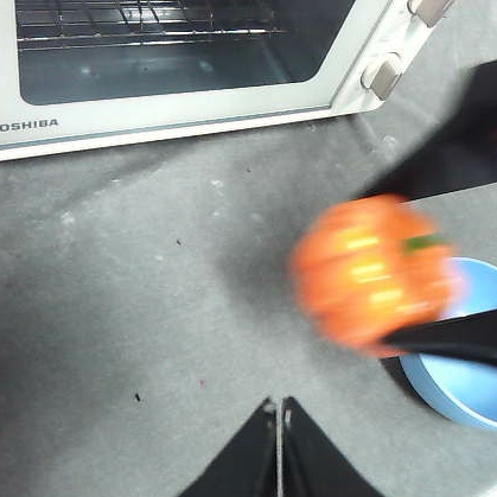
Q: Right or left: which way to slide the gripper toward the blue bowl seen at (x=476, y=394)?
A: right
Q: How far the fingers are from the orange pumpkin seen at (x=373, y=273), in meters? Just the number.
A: 0.119
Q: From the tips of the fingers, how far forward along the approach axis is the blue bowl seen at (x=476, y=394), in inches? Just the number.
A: 10.5
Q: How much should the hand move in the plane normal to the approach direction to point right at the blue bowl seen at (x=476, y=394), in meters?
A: 0.154 to the right, then 0.160 down
